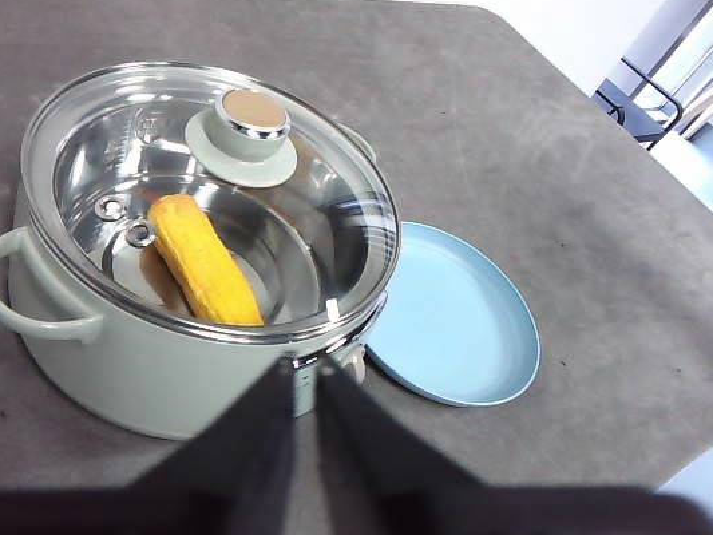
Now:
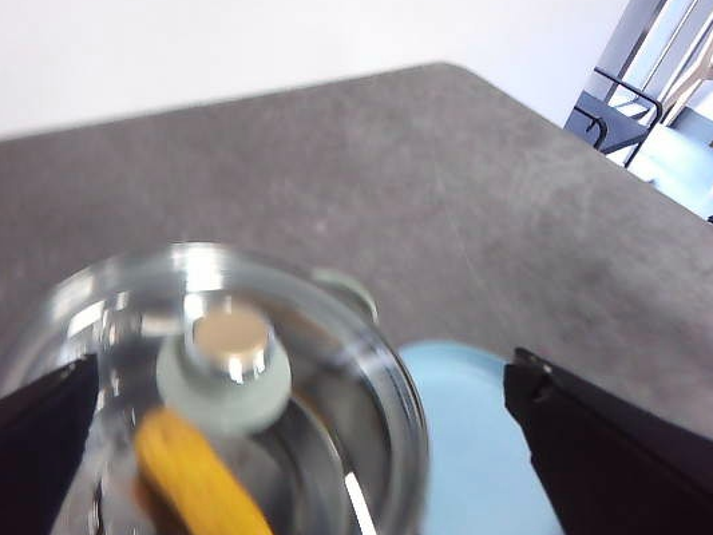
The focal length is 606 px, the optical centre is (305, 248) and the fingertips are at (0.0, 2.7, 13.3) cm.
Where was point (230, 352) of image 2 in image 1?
[251, 124]
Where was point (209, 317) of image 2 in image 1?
[239, 90]
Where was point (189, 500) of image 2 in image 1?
[190, 258]
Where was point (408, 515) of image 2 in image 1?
[368, 296]
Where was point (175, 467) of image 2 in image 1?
[183, 235]
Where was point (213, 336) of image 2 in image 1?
[239, 108]
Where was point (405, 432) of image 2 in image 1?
[381, 241]
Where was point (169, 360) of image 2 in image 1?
[197, 126]
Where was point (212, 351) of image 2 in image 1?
[236, 117]
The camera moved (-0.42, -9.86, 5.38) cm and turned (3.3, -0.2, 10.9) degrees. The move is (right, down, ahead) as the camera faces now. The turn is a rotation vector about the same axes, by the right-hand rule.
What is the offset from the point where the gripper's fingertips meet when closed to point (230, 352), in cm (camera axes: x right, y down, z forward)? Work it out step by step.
In image 1: (251, 124)
Lens distortion: small
Corrected for the turn = (251, 124) rotated by (-3.3, 0.2, -10.9) degrees = (235, 172)
Parallax in y = 172 - 352 = -180 px
Pixels from centre = 172 - 248 = -76 px
Depth = (focal length * move down - pixels from centre * move ahead) / parallax = (606 * (-9.86) - (-76) * 5.38) / (-180) = (-5975.16 - (-408.88)) / (-180) = -5566.28 / (-180) = 30.9 cm
Right of the camera = (x - centre x) * depth / focal length = (230 - 305) * 30.9 / 606 = -3.8 cm
Down from the camera = (y - centre y) * depth / focal length = (352 - 248) * 30.9 / 606 = 5.3 cm
Offset = (right, down, depth) - fingertips = (-3.8, 5.3, 30.9) - (0.0, 2.7, 13.3) = (-3.8, 2.6, 17.6) cm
Is that point where the fingertips would close? no
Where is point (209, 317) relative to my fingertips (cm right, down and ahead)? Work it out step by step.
In image 1: (239, 90)
Lens distortion: small
Corrected for the turn = (239, 90) rotated by (-3.3, 0.2, -10.9) degrees = (217, 141)
Parallax in y = 141 - 317 = -176 px
Pixels from centre = 141 - 248 = -107 px
Depth = (focal length * move down - pixels from centre * move ahead) / parallax = (606 * (-9.86) - (-107) * 5.38) / (-176) = (-5975.16 - (-575.66)) / (-176) = -5399.5 / (-176) = 30.7 cm
Right of the camera = (x - centre x) * depth / focal length = (209 - 305) * 30.7 / 606 = -4.9 cm
Down from the camera = (y - centre y) * depth / focal length = (317 - 248) * 30.7 / 606 = 3.5 cm
Offset = (right, down, depth) - fingertips = (-4.9, 3.5, 30.7) - (0.0, 2.7, 13.3) = (-4.9, 0.8, 17.4) cm
Is that point where the fingertips would close? no
